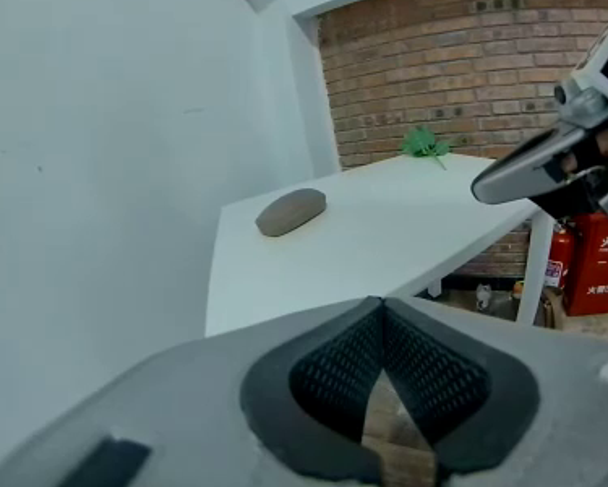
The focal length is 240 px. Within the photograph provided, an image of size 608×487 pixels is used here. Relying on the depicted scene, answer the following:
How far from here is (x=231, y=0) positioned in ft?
2.259

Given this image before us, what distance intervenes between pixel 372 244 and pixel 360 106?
82.2 centimetres

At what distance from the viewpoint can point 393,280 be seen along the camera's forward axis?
11.84 inches

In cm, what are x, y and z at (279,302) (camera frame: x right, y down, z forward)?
(-3.2, 7.6, 33.1)

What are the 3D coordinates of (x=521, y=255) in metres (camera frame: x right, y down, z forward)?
(0.957, 0.114, 0.844)

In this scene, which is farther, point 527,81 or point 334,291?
point 527,81

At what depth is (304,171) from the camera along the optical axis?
3.400 feet

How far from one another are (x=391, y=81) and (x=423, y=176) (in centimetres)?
52.0

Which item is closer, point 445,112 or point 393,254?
point 393,254

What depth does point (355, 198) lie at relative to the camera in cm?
57.4

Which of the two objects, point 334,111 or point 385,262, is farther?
point 334,111

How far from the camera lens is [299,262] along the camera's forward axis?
0.402 metres

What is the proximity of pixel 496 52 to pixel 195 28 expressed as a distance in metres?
1.097

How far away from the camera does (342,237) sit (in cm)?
43.2

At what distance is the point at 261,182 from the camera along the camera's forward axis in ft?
3.299

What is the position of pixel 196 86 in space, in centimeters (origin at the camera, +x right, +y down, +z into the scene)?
(-38.6, -48.3, 71.6)

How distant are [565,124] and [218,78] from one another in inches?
38.28

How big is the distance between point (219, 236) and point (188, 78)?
0.543 metres

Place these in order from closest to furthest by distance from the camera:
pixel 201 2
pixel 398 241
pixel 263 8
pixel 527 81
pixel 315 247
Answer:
1. pixel 398 241
2. pixel 315 247
3. pixel 527 81
4. pixel 201 2
5. pixel 263 8

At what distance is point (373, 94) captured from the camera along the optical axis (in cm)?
87.7

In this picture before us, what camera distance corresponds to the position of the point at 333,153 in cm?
111.4

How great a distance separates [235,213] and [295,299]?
0.430 meters

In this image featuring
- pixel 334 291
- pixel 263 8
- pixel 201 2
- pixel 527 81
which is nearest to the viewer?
pixel 334 291
